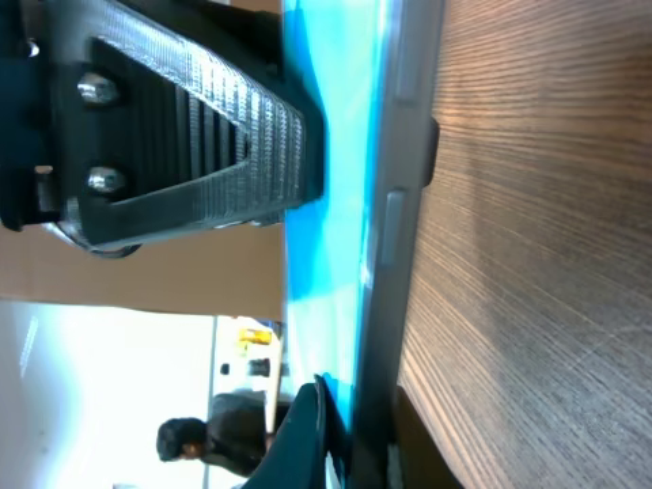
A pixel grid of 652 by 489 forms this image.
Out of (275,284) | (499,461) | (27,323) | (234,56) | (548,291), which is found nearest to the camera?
(234,56)

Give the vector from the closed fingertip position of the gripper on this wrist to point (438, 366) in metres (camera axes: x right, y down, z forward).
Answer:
(0.054, 0.031, 0.140)

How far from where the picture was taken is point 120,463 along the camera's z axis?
3.129 m

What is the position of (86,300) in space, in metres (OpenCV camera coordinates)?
(-0.444, 0.105, 0.853)

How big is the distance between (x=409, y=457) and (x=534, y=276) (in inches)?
4.72

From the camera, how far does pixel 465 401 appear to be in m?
0.203

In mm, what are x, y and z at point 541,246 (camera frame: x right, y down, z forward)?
(80, 1, 158)

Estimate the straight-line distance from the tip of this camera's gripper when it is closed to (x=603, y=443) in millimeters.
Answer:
84

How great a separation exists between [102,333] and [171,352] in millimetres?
473

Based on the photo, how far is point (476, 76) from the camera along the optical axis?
0.708 feet

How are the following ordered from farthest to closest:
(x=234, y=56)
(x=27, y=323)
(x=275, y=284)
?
(x=27, y=323)
(x=275, y=284)
(x=234, y=56)

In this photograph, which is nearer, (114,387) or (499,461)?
(499,461)

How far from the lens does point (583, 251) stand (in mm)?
137

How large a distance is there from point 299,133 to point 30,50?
77 millimetres

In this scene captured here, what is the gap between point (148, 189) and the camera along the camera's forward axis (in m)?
0.107

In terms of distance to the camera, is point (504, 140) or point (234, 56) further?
point (504, 140)

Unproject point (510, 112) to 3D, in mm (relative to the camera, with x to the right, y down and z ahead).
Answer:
(80, -57, 185)

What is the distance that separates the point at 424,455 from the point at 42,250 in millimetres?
928

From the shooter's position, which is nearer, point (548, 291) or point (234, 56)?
point (234, 56)

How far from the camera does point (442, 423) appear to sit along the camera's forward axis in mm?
224

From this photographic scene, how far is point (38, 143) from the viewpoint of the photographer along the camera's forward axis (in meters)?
0.115

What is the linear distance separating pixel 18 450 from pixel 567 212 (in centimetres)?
397.6

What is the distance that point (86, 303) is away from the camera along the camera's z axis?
854mm

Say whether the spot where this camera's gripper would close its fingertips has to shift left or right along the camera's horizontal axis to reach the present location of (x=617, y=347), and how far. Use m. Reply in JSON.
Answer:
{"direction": "right", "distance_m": 0.078}

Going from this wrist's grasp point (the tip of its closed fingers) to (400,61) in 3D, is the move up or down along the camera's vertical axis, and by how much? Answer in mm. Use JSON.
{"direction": "up", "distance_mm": 57}

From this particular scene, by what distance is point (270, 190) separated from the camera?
8.0cm

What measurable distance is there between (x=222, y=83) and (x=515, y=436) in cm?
16.2
